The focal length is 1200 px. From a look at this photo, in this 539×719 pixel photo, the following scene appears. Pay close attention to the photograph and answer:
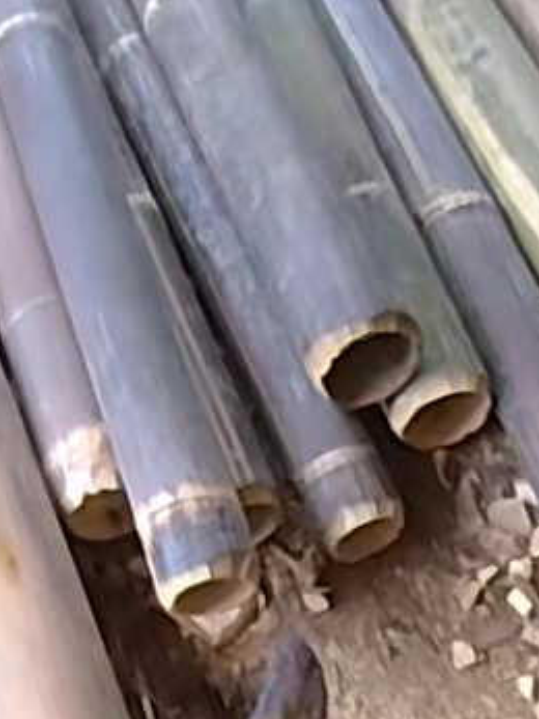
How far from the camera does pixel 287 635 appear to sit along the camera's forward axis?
742mm

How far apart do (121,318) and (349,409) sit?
0.154 m

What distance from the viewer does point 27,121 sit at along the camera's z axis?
2.928 feet

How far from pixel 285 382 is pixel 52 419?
0.500 ft

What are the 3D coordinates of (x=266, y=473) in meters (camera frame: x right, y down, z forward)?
(-0.002, 0.072, 0.760)

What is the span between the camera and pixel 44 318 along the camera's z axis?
0.816m

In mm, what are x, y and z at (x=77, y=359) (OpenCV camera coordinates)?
(-127, 1, 798)

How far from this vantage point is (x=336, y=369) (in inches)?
29.02

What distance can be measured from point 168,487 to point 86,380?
0.446 feet

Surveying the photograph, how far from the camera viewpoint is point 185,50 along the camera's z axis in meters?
0.909

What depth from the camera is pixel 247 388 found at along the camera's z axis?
815 mm

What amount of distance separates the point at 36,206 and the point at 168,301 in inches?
4.89

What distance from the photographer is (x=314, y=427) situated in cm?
76.4

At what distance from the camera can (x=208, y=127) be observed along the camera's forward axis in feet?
2.861

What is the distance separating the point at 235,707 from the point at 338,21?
0.559 metres

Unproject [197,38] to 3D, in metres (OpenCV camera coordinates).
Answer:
(-0.053, -0.228, 0.911)

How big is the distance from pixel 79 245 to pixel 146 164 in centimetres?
15.1

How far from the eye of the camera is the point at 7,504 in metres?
0.712
